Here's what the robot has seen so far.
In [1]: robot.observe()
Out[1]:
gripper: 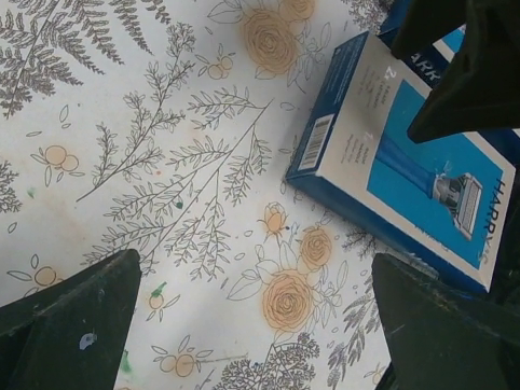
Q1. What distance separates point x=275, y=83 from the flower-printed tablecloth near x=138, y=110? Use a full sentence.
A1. distance from point x=275, y=83 to the flower-printed tablecloth near x=138, y=110 is roughly 94 millimeters

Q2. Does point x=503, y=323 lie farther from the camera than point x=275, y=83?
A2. No.

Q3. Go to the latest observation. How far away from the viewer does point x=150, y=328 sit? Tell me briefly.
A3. In camera coordinates, point x=150, y=328 has a depth of 231 millimeters.

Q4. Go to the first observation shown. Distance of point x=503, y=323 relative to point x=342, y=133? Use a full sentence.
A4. The direct distance between point x=342, y=133 and point x=503, y=323 works out to 192 millimeters.

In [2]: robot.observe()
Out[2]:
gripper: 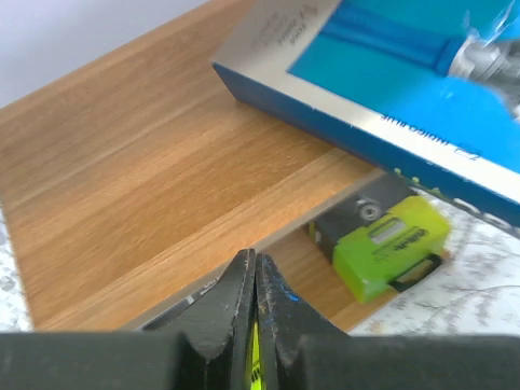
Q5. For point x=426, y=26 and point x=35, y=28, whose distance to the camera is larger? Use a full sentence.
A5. Seen from the camera, of point x=426, y=26 and point x=35, y=28 the further one is point x=35, y=28.

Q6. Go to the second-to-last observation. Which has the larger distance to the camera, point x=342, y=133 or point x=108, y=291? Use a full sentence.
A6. Of the pair point x=342, y=133 and point x=108, y=291, the one farther out is point x=342, y=133.

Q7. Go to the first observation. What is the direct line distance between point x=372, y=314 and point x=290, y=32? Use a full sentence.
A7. A straight line from point x=372, y=314 to point x=290, y=32 would be 211 millimeters long.

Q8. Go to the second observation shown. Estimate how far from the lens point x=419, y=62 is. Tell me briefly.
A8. Point x=419, y=62 sits 184 millimeters from the camera.

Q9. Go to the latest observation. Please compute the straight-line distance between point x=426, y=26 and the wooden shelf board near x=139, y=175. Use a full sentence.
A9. The direct distance between point x=426, y=26 and the wooden shelf board near x=139, y=175 works out to 156 millimeters.

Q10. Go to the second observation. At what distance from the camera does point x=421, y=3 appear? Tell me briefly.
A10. Looking through the camera, point x=421, y=3 is about 200 millimeters away.

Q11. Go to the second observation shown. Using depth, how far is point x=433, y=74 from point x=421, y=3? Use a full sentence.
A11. The direct distance between point x=433, y=74 and point x=421, y=3 works out to 44 millimeters.

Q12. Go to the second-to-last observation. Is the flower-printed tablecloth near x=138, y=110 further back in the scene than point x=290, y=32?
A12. No.

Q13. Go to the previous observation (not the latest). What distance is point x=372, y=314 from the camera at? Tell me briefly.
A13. In camera coordinates, point x=372, y=314 has a depth of 315 millimeters.

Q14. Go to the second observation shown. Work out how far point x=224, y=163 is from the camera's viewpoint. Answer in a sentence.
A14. The distance between the camera and point x=224, y=163 comes out to 217 millimeters.

